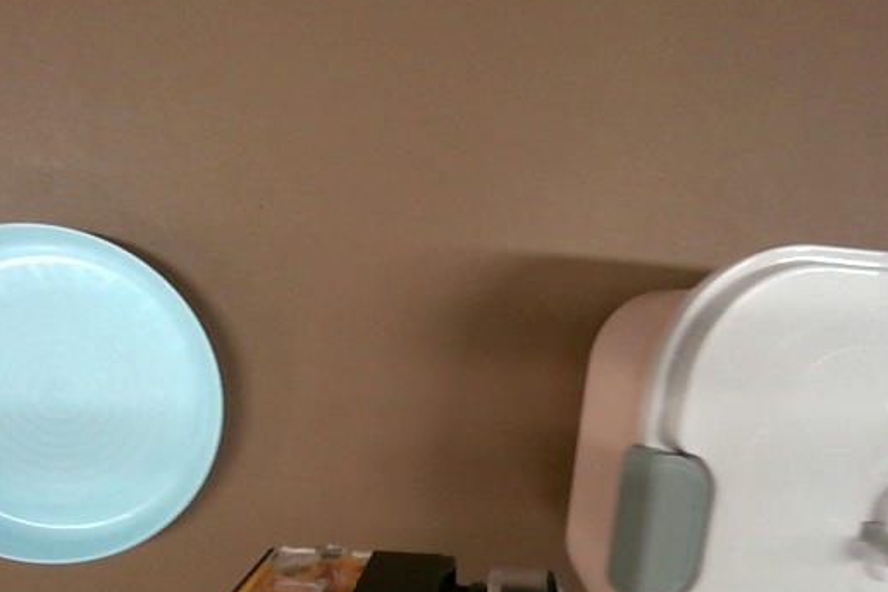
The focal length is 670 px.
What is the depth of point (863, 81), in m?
0.41
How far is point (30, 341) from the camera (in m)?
0.36
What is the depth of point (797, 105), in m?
0.41
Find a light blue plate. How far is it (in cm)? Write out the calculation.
Position in the image: (57, 407)
Opposite edges: (55, 228), (55, 561)
Apparent size = 561 − 228 = 333 px
Physical size ≈ 18.5 cm
Distance from the camera = focal length × physical size / apparent size = 670 × 18.5 / 333 = 37.2 cm
